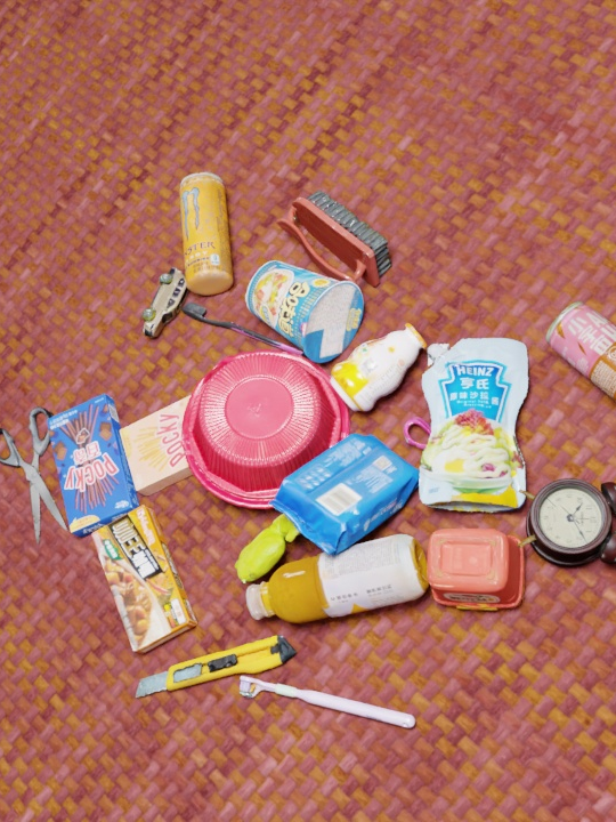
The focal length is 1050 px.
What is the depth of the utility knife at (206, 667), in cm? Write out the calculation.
Edge pixels: (136, 690), (293, 646)
Real span parallel to the image plane: about 17.6 cm
Span in pixels = sqrt((293 - 136)^2 + (690 - 646)^2) = 163 px
Depth = focal length * real span / span in pixels = 1050 * 17.6 / 163 = 113.4 cm
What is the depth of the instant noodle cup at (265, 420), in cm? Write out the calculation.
Edge pixels: (199, 481), (321, 367)
Real span parallel to the image plane: about 18.4 cm
Span in pixels = sqrt((321 - 199)^2 + (481 - 367)^2) = 167 px
Depth = focal length * real span / span in pixels = 1050 * 18.4 / 167 = 115.7 cm
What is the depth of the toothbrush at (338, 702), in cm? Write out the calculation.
Edge pixels: (239, 684), (416, 720)
Real span parallel to the image plane: about 18.5 cm
Span in pixels = sqrt((416 - 239)^2 + (720 - 684)^2) = 181 px
Depth = focal length * real span / span in pixels = 1050 * 18.5 / 181 = 107.3 cm
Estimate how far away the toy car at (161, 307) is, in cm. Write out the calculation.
Edge pixels: (180, 269), (148, 337)
Real span parallel to the image plane: about 9.3 cm
Span in pixels = sqrt((180 - 148)^2 + (337 - 269)^2) = 75 px
Depth = focal length * real span / span in pixels = 1050 * 9.3 / 75 = 130.2 cm
